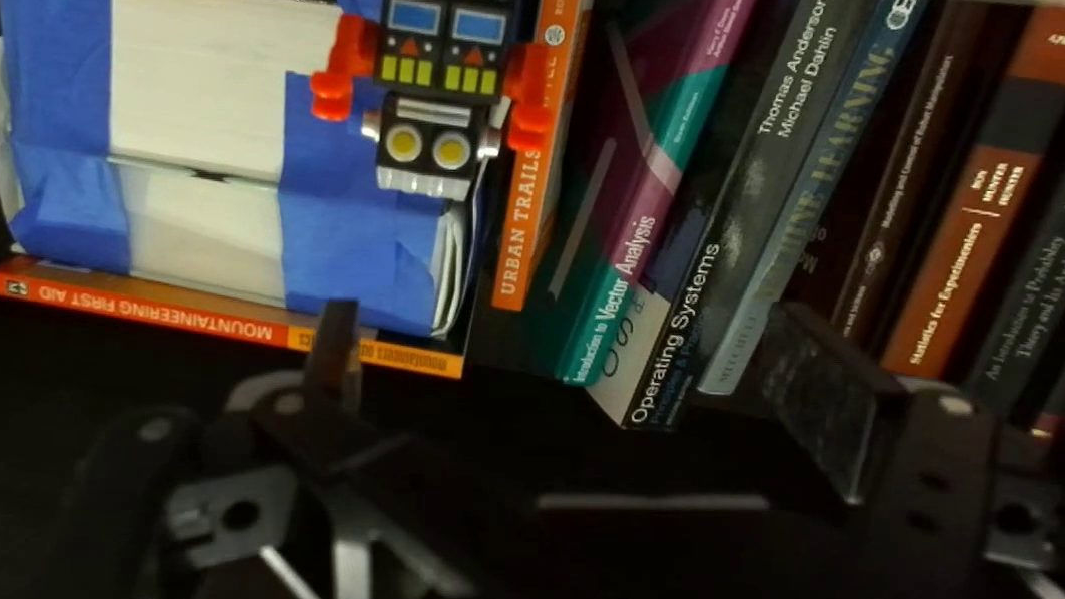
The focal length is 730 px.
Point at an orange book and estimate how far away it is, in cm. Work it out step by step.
Pixel: (1028, 103)
Edges: (958, 180), (1022, 209)
Size in the image = √((1022 - 958)² + (209 - 180)²) = 70 px
True size ≈ 3.1 cm
Distance = focal length · true size / size in the image = 730 · 3.1 / 70 = 32.3 cm
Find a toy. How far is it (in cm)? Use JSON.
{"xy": [440, 53], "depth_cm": 18.1}
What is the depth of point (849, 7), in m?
0.305
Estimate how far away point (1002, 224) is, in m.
0.342
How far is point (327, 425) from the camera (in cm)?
10.8
